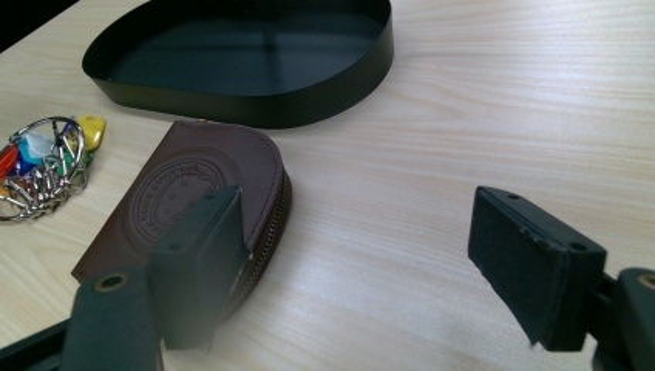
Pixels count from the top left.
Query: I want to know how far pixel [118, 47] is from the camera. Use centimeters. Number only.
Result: 35.1
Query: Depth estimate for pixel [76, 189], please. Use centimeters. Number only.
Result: 24.2
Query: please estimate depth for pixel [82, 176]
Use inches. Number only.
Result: 9.6
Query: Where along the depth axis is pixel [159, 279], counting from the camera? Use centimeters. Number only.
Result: 6.8
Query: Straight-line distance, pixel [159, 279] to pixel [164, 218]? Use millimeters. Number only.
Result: 106
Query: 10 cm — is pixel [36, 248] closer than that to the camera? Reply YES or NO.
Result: NO
